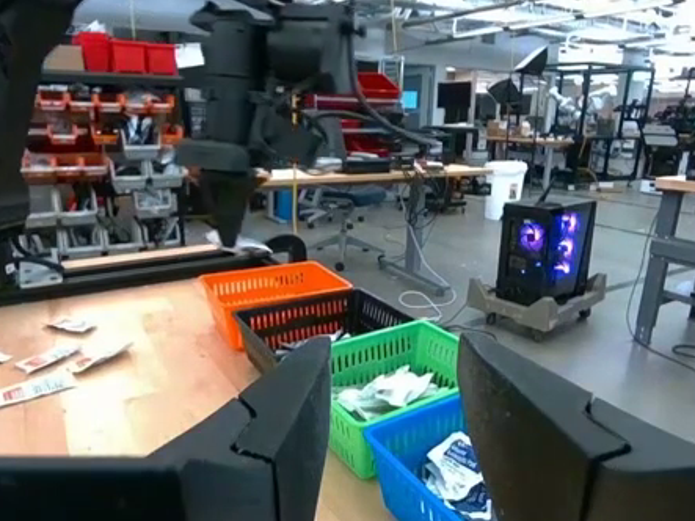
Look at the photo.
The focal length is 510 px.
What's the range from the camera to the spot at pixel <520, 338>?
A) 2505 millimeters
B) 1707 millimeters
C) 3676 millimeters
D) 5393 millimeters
A
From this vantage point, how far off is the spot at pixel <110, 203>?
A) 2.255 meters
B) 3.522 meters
A
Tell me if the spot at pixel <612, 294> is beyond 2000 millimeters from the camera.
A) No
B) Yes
B
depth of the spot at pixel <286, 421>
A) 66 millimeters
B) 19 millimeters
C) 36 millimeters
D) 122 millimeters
A
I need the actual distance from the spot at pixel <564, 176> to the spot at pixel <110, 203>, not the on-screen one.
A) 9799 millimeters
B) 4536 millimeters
B
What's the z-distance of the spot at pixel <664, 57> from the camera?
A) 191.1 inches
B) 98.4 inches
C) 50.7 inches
A
